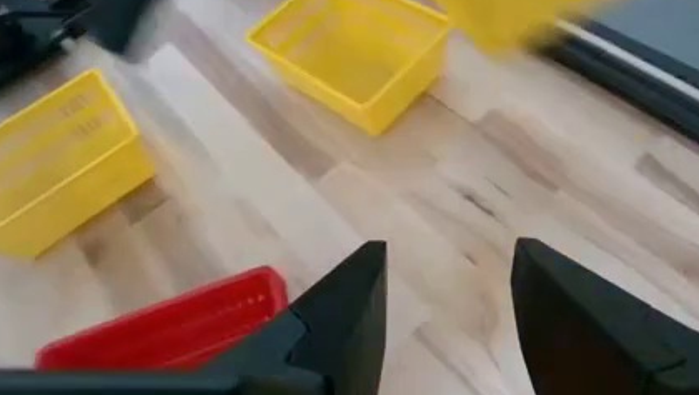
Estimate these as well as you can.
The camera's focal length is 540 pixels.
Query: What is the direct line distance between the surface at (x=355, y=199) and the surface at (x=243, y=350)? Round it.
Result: approximately 37 cm
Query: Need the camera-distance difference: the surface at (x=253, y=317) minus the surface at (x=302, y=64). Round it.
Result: approximately -14 cm
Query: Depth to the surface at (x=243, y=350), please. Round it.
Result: approximately 7 cm
